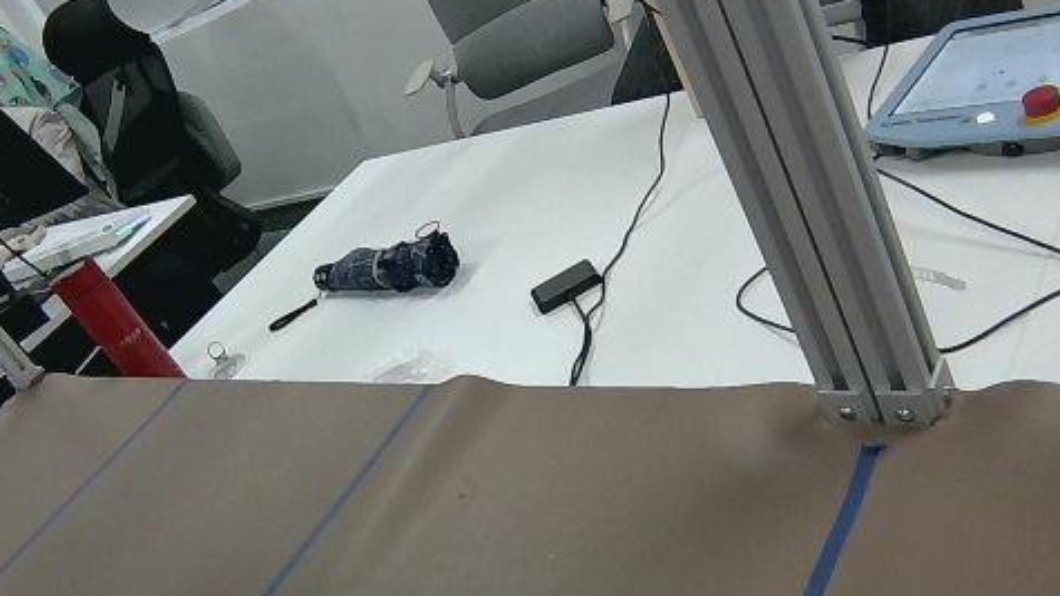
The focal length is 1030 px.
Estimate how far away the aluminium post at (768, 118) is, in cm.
47.5
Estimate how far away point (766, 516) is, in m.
0.58
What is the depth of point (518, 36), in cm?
258.7
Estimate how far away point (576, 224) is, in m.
1.24
